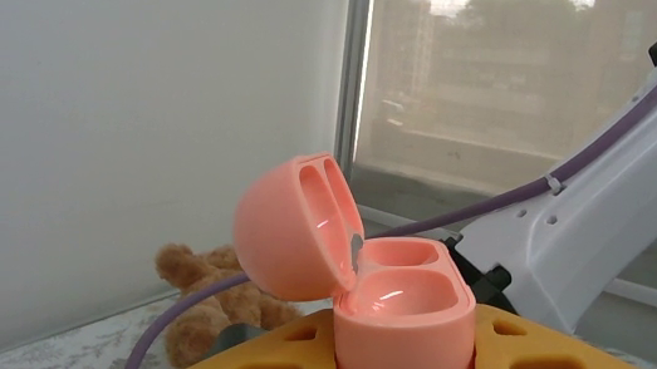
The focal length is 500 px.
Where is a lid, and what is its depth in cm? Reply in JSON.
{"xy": [295, 220], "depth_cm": 6.6}
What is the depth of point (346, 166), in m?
1.04
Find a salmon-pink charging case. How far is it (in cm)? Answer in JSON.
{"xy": [405, 326], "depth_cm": 6.3}
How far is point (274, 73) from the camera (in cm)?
89.5
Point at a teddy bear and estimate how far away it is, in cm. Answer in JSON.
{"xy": [192, 333], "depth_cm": 46.4}
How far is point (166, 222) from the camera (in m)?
0.77
